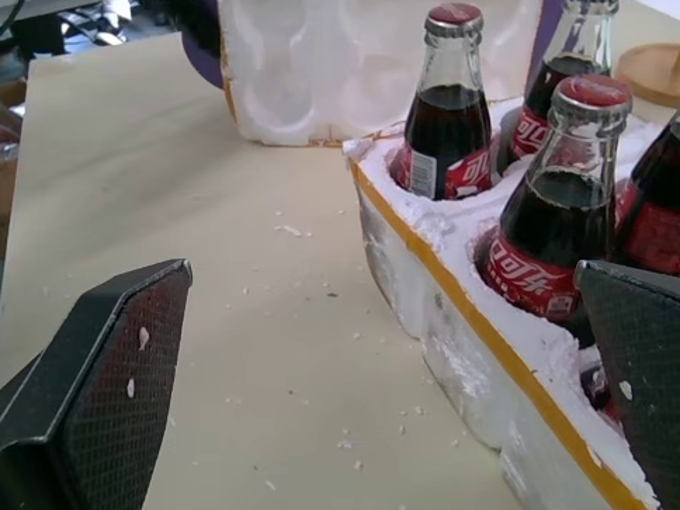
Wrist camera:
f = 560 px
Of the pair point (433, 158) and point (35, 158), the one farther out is point (35, 158).
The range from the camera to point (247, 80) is 47.2 cm.
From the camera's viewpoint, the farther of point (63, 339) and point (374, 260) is point (374, 260).
